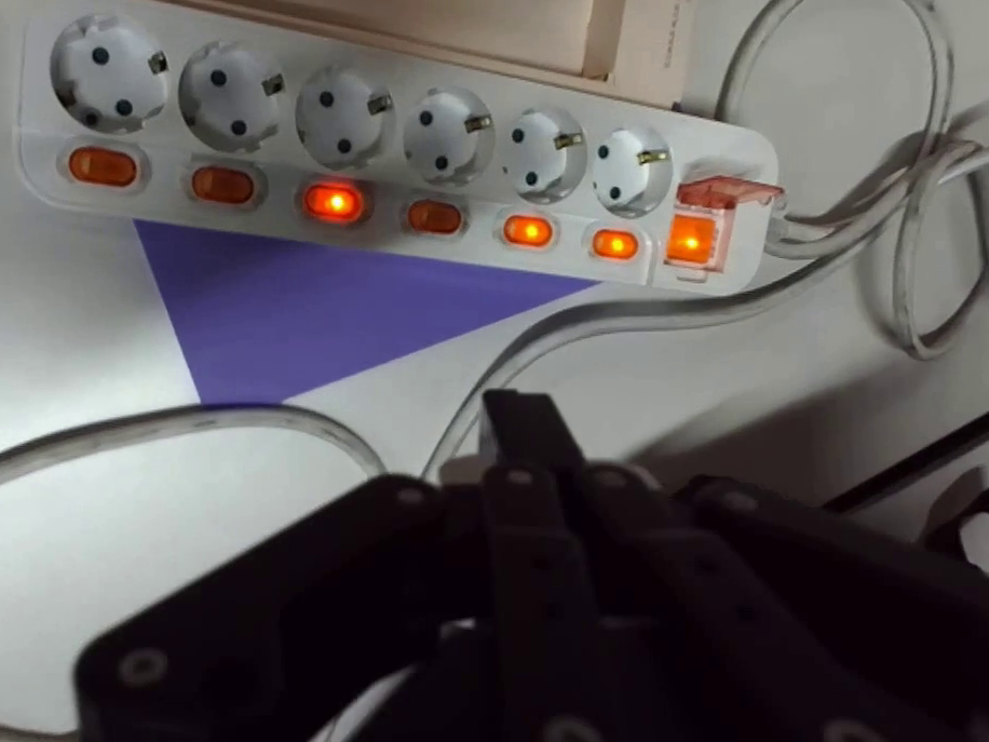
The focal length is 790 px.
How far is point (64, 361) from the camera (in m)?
0.325
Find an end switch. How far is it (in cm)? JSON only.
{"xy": [691, 240], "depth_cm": 35.1}
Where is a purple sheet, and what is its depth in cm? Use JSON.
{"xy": [332, 309], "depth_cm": 35.2}
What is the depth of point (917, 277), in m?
0.446
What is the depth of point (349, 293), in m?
0.353
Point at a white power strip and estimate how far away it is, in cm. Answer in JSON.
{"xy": [375, 137], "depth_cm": 31.7}
